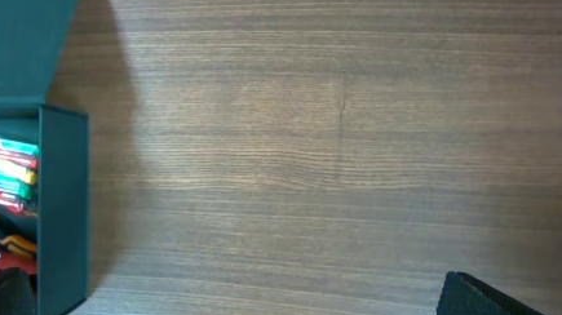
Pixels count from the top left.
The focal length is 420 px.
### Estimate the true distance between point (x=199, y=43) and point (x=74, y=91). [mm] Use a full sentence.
Point (x=74, y=91) lies at a distance from point (x=199, y=43) of about 132 millimeters.

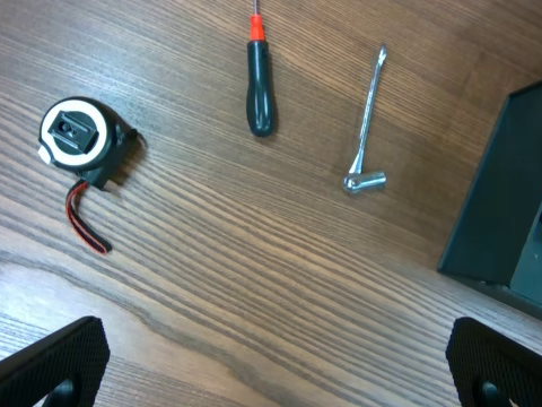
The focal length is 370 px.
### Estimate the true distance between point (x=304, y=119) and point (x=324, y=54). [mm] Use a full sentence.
Point (x=324, y=54) lies at a distance from point (x=304, y=119) of about 60 millimeters.

